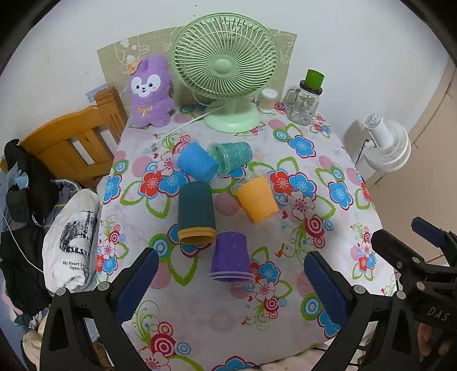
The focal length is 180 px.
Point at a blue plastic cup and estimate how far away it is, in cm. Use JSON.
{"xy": [192, 159], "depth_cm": 34.2}
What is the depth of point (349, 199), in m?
0.38
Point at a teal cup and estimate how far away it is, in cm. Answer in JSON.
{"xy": [230, 156], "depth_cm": 34.7}
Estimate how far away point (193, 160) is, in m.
0.34
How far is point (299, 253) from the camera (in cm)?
31.8
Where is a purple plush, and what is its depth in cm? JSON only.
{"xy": [151, 80], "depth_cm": 36.2}
